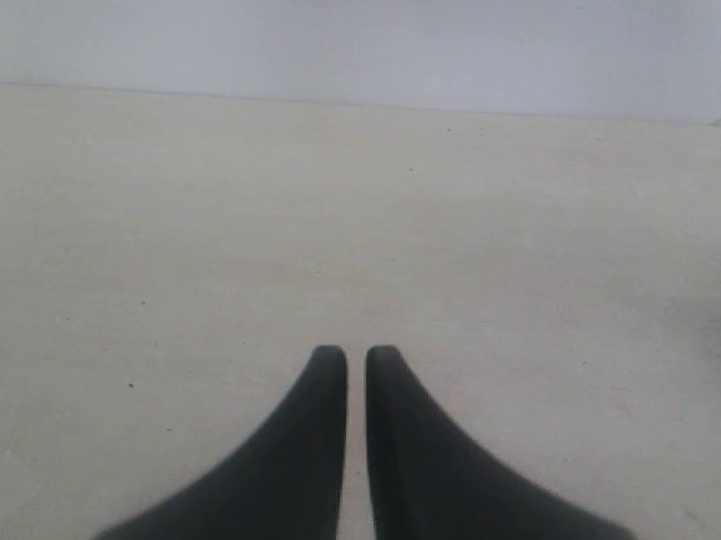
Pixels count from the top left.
In this image, the depth of pixel [251, 422] is roughly 0.329 metres.
In this image, the depth of pixel [558, 187] is roughly 0.554 metres.
The depth of pixel [146, 288] is 0.414 metres.
Seen from the camera, pixel [627, 184] lies at a depth of 0.565 metres.
The segment joining pixel [622, 233] and pixel [558, 187] has a length of 0.080 metres.
The image puts pixel [622, 233] at a depth of 0.496 metres.
In this image, the depth of pixel [13, 53] is roughly 0.680 metres.
